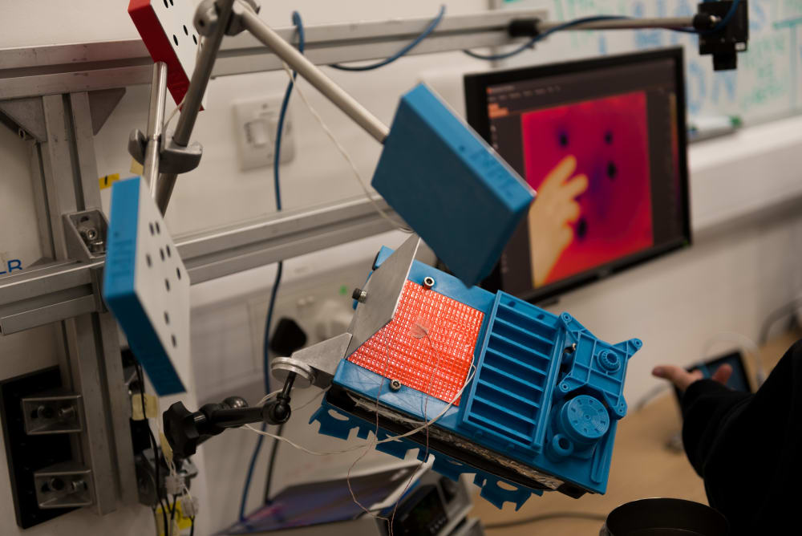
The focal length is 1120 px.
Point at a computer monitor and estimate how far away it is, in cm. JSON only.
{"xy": [587, 166], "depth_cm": 137.0}
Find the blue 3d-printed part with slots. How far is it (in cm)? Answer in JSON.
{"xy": [508, 399], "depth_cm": 88.8}
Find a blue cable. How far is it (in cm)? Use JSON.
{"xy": [279, 268], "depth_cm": 119.4}
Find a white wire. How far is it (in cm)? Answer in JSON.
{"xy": [379, 440], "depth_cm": 89.6}
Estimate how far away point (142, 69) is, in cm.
98.2
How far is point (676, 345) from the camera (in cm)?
186.3
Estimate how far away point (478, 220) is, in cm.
67.4
